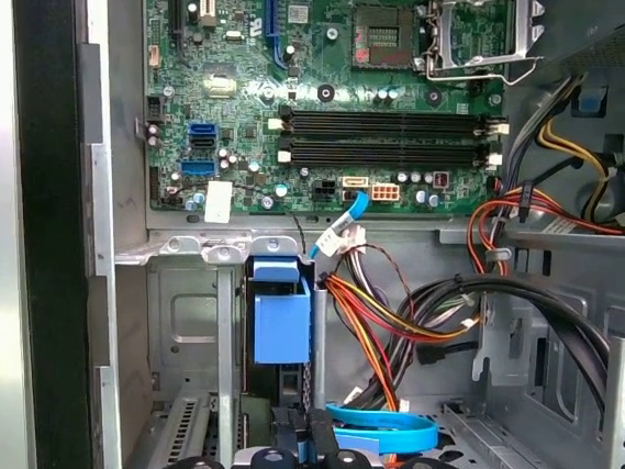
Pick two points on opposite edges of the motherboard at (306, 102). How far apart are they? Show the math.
Real size ≈ 24.4 cm
Endpoints: (146, 102), (501, 102)
Apparent size = 501 − 146 = 355 px
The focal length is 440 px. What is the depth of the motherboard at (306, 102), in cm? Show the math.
Distance from the camera = focal length × real size / apparent size = 440 × 24.4 / 355 = 30.2 cm
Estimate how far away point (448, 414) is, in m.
0.32
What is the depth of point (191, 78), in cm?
29.0
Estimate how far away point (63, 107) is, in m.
0.14
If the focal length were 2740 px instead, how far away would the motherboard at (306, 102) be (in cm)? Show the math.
Distance from the camera = focal length × real size / apparent size = 2740 × 24.4 / 355 = 188.3 cm
